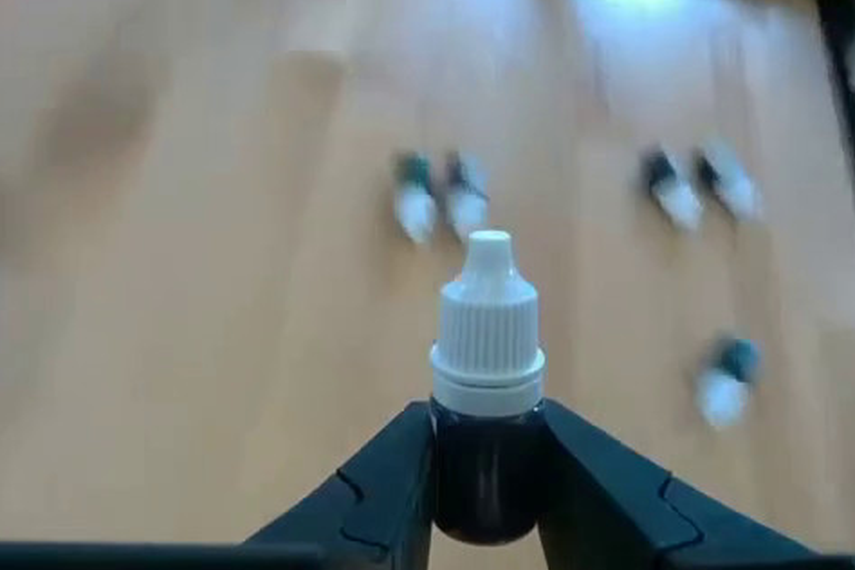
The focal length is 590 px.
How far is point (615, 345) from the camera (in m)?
0.295
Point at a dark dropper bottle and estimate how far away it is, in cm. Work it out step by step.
Location: (486, 356)
Edge pixels: (487, 231), (487, 543)
Span in the image = 543 - 231 = 312 px
Real span ~ 4.9 cm
Distance from the camera = focal length * real span / span in the image = 590 * 4.9 / 312 = 9.3 cm
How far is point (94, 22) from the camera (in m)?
0.329
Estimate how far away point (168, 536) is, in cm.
23.0
